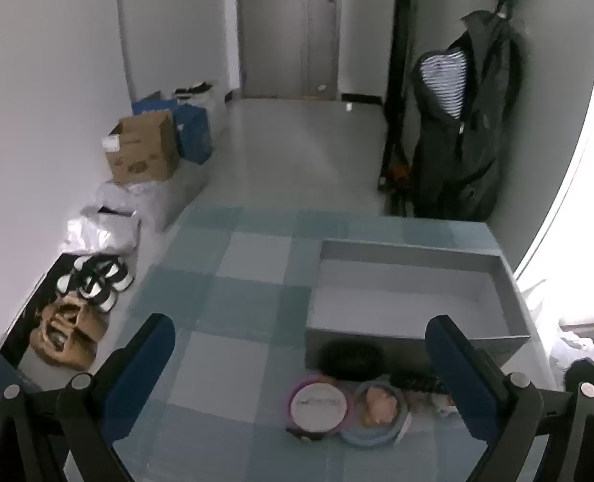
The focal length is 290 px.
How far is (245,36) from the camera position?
6.593ft

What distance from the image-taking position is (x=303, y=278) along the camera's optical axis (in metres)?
0.31

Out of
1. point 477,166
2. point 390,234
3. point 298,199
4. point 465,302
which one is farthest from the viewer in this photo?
point 298,199

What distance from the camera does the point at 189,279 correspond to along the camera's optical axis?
11.90 inches

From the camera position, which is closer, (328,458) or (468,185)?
(328,458)

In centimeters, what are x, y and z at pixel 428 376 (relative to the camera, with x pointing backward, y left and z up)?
(-20.9, -11.0, -11.4)

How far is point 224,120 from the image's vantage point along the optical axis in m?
1.57

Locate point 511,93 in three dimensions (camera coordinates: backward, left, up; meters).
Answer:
(-0.388, -0.402, 0.274)

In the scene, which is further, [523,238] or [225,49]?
[225,49]

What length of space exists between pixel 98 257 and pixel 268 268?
2.537ft

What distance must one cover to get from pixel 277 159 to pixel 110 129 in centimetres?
81.9

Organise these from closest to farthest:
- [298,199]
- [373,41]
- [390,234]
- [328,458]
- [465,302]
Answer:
[328,458] → [465,302] → [390,234] → [298,199] → [373,41]

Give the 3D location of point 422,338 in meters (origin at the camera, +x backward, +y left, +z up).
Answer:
(-0.187, -0.089, -0.070)

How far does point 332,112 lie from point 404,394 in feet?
7.11

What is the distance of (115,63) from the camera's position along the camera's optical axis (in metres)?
0.88

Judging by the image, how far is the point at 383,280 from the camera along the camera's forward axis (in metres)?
0.28

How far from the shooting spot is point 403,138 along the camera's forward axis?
1347 mm

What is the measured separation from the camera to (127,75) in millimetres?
1007

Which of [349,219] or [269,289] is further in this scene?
[349,219]

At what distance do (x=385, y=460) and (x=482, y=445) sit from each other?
85 mm

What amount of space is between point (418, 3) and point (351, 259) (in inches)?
50.37

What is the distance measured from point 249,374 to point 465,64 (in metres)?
0.57

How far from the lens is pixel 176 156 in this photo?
110.7 cm
